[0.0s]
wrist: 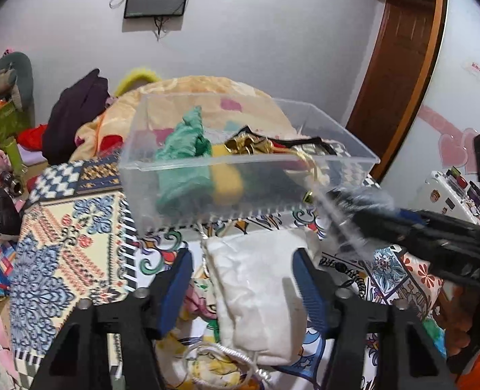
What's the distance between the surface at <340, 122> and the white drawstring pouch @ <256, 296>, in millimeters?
2551 mm
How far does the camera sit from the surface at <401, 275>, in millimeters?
174 mm
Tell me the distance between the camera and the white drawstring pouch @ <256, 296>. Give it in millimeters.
110 mm
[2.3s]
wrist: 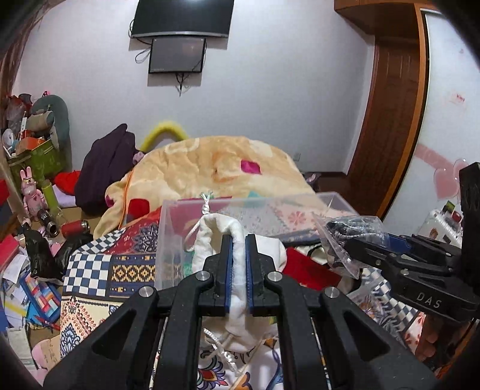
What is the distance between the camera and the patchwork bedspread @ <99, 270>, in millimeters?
182 mm
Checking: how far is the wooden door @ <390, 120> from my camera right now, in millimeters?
1364 mm
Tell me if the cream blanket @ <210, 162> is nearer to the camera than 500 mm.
No
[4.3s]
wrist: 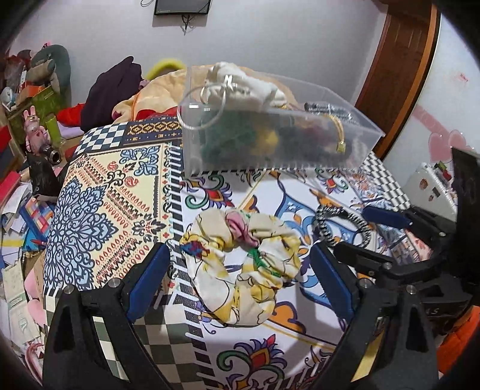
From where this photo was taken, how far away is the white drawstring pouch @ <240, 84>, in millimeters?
114 mm
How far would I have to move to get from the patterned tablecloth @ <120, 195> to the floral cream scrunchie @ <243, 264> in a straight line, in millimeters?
131 mm
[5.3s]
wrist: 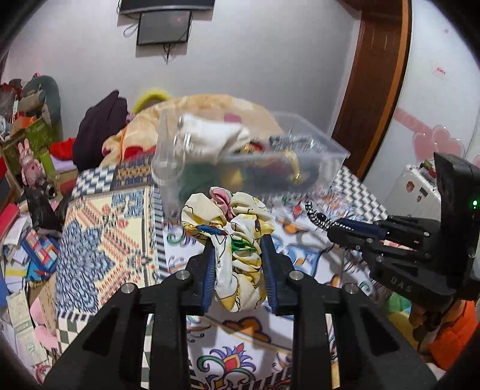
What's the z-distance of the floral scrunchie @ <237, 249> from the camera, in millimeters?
114 mm
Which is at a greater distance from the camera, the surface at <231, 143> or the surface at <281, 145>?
The surface at <281, 145>
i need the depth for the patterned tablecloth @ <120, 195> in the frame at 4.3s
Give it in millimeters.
152 mm
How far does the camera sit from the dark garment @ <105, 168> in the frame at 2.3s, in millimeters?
573 mm
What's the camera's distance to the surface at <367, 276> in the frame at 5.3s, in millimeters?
168 mm
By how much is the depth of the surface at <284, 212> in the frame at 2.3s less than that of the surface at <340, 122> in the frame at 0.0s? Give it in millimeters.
1914 mm
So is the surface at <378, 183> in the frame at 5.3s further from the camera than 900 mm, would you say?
Yes
